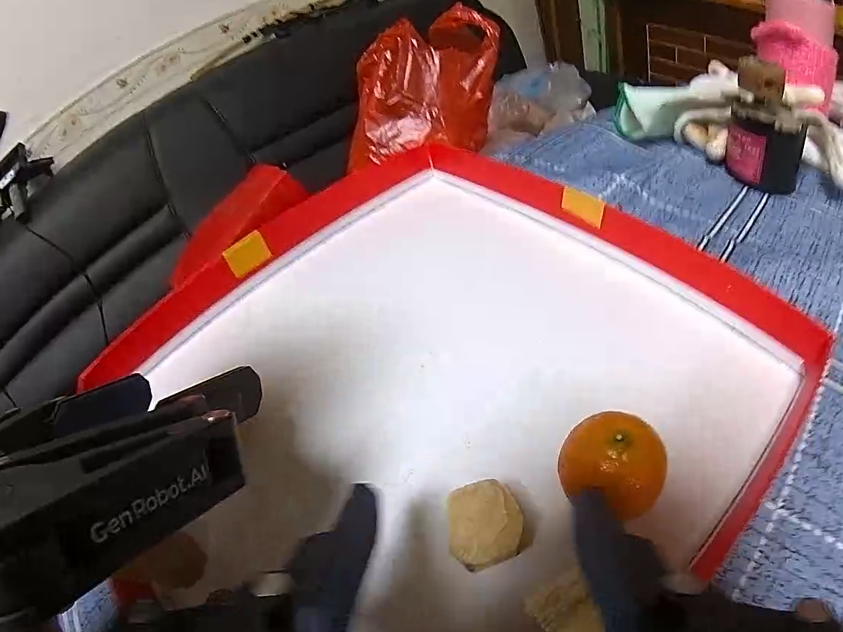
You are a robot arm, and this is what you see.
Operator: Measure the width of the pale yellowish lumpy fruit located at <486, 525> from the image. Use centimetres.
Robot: 2.2 cm.
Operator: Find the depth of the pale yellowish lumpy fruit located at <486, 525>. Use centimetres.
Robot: 13.0 cm.
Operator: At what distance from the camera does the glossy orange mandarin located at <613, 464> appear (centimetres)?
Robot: 12.5 cm.
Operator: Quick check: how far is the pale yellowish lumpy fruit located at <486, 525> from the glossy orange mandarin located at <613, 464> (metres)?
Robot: 0.041 m.
